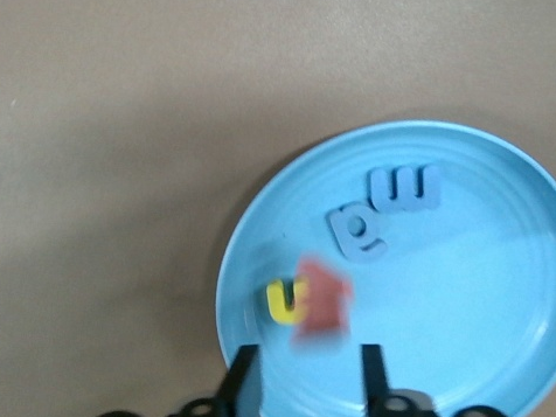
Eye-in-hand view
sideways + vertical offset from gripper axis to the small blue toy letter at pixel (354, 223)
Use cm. Right: 1.9 cm; up: 3.9 cm.
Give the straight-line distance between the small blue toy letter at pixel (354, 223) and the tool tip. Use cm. About 9.1 cm.
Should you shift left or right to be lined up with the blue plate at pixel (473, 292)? Right.
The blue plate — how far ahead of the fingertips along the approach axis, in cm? About 9.2 cm.
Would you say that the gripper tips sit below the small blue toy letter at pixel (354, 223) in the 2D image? Yes.
